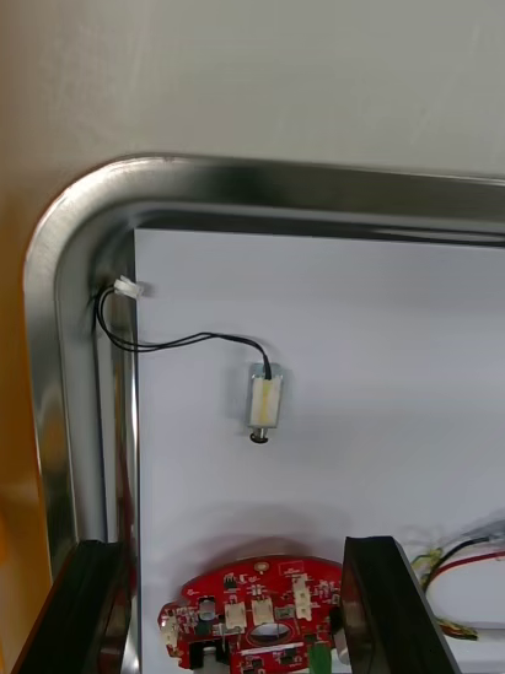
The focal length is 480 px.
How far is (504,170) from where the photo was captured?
15.7 centimetres

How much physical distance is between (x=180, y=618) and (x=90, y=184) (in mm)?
174

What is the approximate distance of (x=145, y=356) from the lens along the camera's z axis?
0.553 ft

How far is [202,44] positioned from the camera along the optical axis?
5.46 inches

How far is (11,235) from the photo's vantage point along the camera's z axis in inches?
6.04

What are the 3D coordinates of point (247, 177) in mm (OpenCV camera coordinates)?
(-1, -41, 124)

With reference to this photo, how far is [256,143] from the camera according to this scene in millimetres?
149

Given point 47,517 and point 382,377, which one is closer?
point 47,517

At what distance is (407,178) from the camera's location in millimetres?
127

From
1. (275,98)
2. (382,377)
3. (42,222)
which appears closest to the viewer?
(42,222)

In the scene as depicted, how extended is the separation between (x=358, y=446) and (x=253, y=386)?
0.174 ft

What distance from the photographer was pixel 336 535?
0.672ft

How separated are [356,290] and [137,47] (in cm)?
10.2

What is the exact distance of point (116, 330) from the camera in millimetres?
160

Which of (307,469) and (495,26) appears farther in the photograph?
(307,469)

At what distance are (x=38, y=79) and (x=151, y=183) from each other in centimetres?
5.5

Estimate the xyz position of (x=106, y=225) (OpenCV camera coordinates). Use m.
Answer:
(-0.041, -0.031, 0.133)
